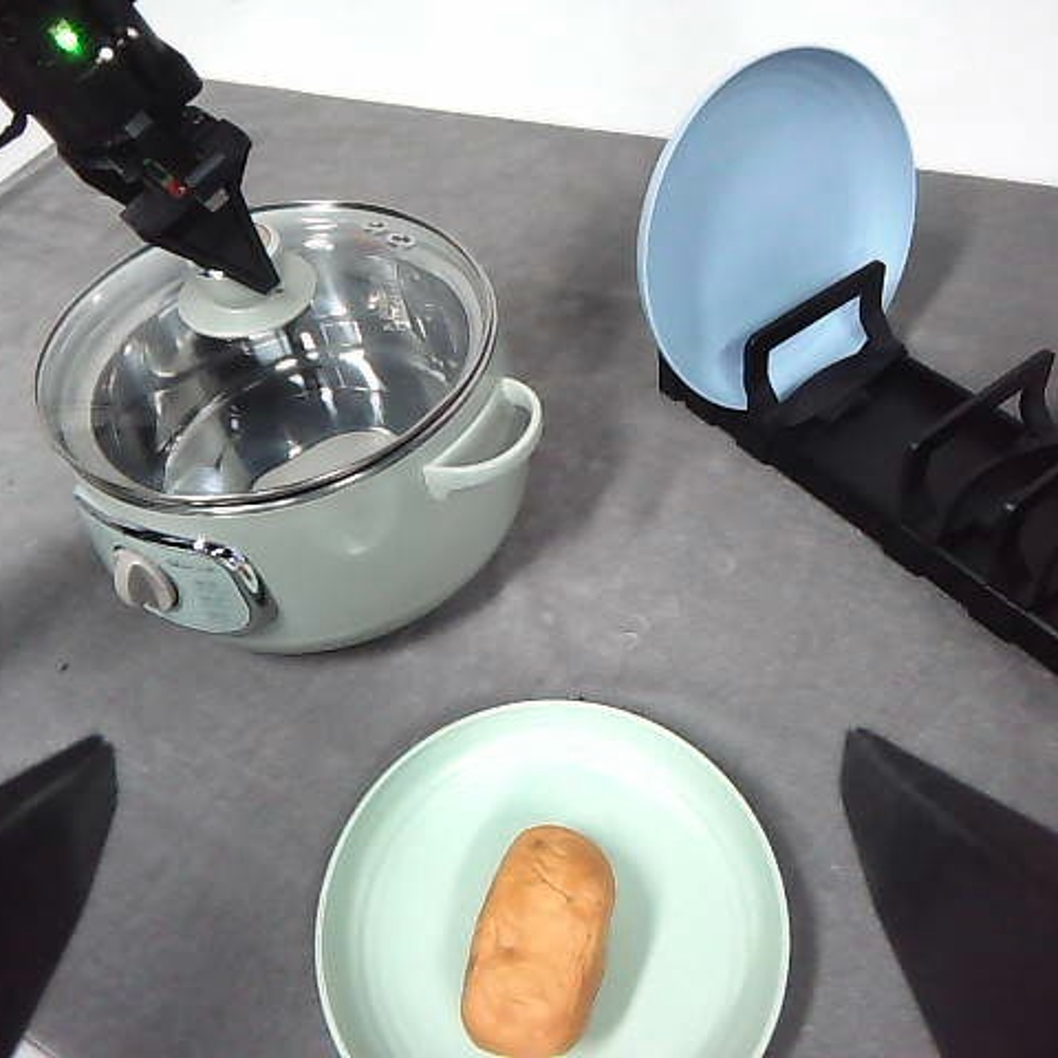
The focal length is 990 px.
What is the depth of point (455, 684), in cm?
53.4
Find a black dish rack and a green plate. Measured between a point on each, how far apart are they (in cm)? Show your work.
Black dish rack: pixel (977, 494), depth ≈ 53.9 cm
Green plate: pixel (697, 937), depth ≈ 42.7 cm
Difference in the image plane ≈ 26.0 cm
Depth difference = 53.9 − 42.7 = 11.2 cm
Total distance = √(difference in the image plane² + depth difference²) = √(26.0² + 11.2²) = 28.3 cm
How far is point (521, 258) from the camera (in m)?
0.772
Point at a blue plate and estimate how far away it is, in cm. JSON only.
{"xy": [781, 188], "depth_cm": 58.9}
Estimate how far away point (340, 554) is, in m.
0.477
